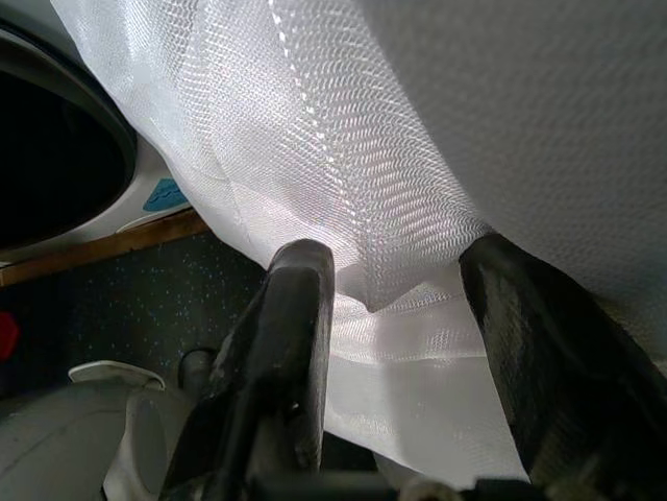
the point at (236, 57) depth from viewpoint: 9.0 centimeters
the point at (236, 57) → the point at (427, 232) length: 5.5 centimeters
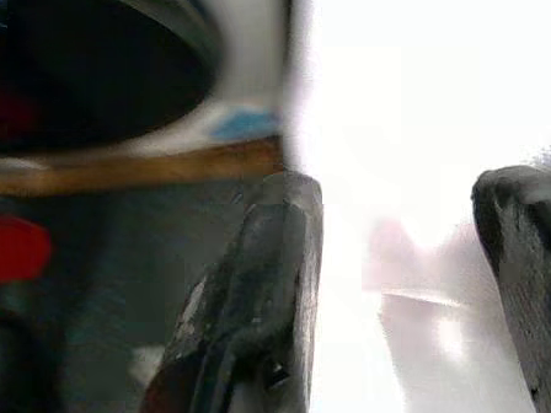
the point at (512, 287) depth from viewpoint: 7.9 centimeters
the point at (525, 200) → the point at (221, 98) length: 48.4 centimeters
